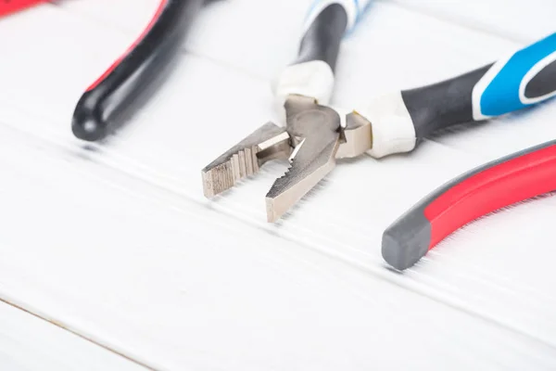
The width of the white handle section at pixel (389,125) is 21 millimeters.
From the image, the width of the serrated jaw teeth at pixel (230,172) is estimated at 9 millimeters.
